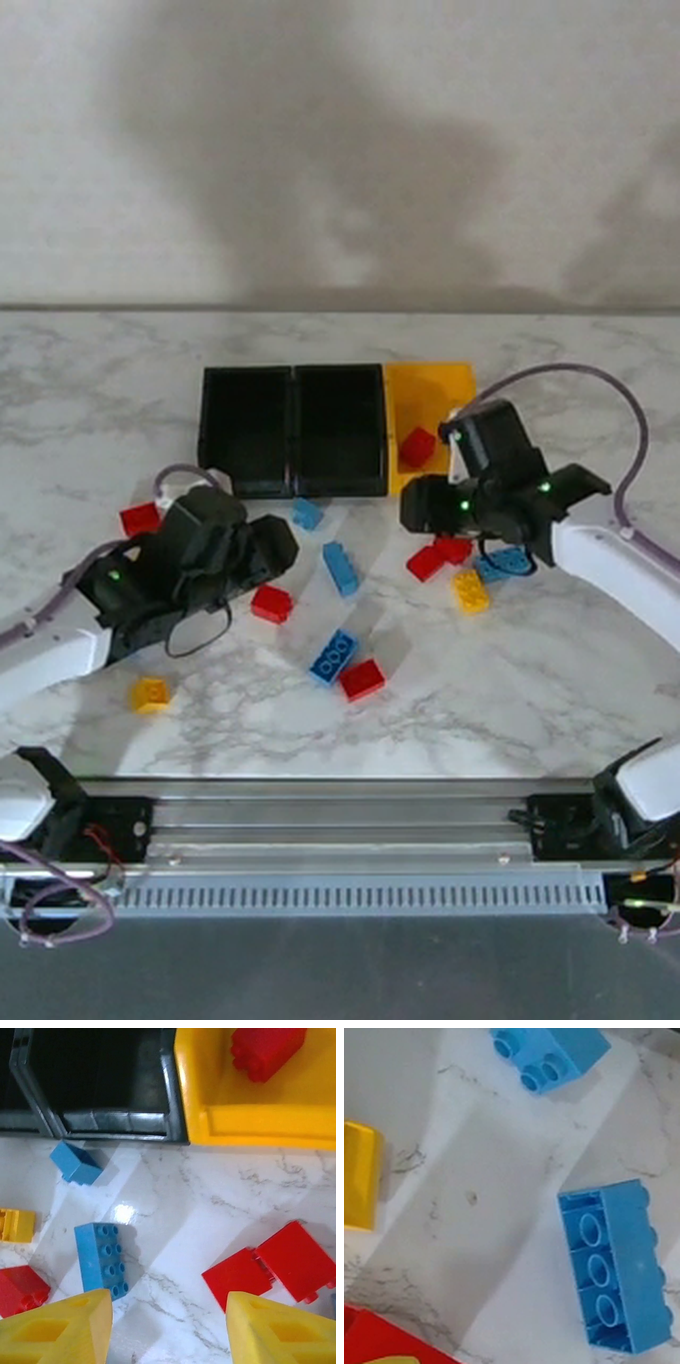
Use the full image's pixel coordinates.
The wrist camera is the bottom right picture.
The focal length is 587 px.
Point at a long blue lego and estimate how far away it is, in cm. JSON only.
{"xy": [614, 1266], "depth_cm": 21.2}
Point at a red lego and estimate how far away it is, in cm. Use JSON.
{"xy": [387, 1337], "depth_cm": 16.6}
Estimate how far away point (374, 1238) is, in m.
0.196
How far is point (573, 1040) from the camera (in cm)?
20.7
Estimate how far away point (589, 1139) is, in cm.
24.7
